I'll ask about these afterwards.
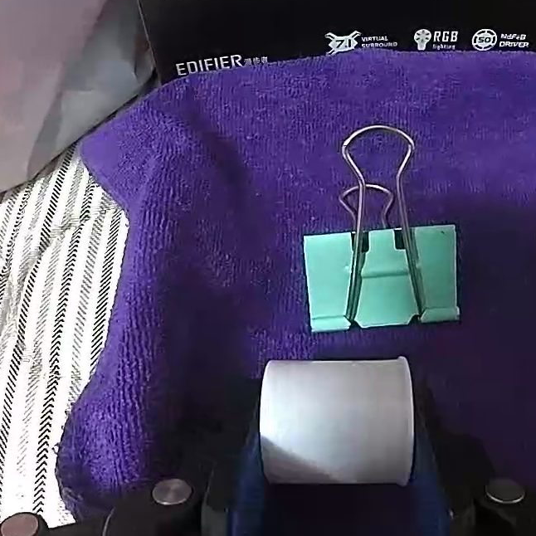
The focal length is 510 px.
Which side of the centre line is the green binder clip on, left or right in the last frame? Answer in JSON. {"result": "right"}
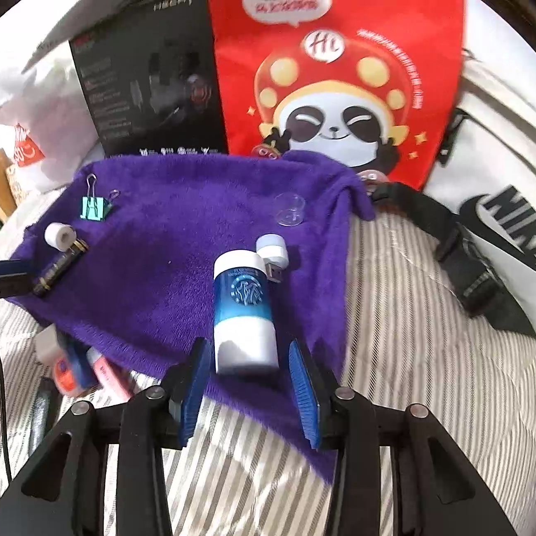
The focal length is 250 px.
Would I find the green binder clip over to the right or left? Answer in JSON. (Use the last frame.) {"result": "left"}
